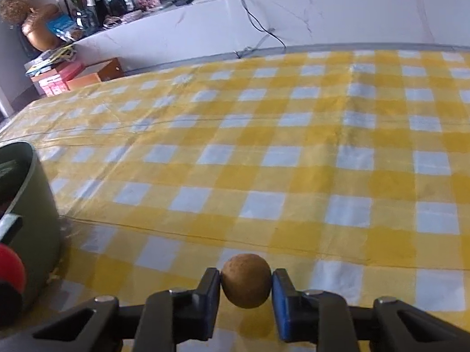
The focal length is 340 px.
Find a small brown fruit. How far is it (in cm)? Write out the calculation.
Position in the image: (245, 274)
Edge pixels: (246, 254), (246, 308)
Size in the image = 308 − 254 = 54 px
Physical size ≈ 2.3 cm
Depth = focal length × physical size ÷ size in the image = 340 × 2.3 ÷ 54 = 14.5 cm
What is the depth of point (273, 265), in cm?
20.8
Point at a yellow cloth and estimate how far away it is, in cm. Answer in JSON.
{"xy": [450, 184], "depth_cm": 21.6}
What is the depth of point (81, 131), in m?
0.435
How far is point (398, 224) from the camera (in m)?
0.206
